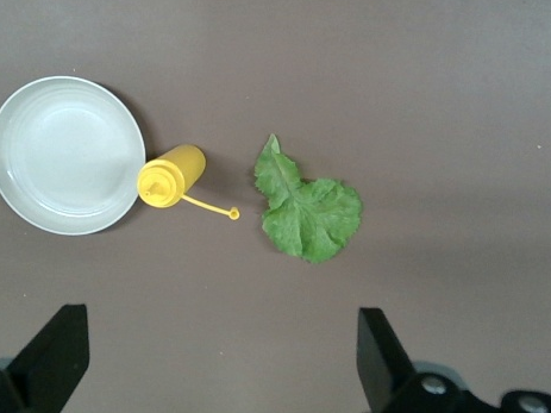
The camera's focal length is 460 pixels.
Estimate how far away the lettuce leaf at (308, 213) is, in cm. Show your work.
Real size ≈ 14.0 cm
Endpoints: (256, 178), (346, 240)
Apparent size = √((346 - 256)² + (240 - 178)²) = 109 px
Depth = focal length × real size / apparent size = 460 × 14.0 / 109 = 59.1 cm
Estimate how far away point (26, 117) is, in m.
0.573
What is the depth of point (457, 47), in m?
0.549
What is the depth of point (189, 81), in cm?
57.0
